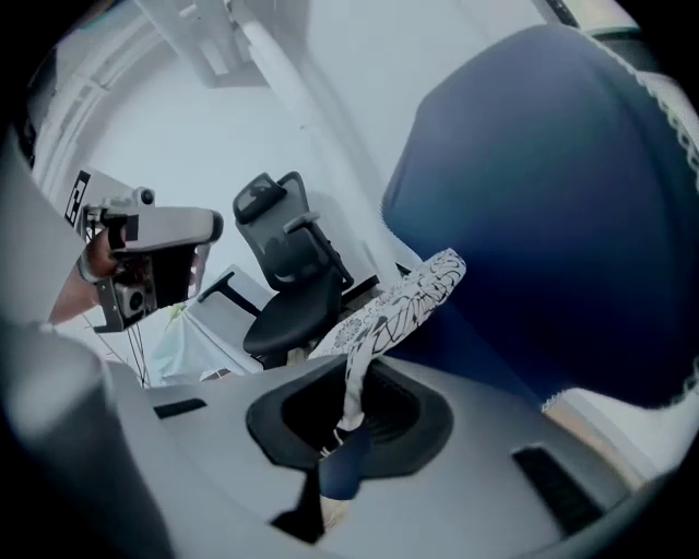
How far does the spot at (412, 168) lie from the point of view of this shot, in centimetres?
26.1
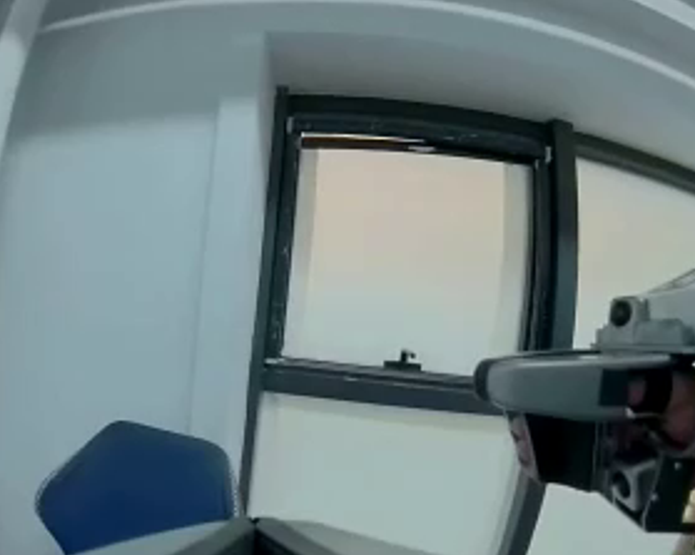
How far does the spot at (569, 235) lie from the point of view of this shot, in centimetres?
114.7
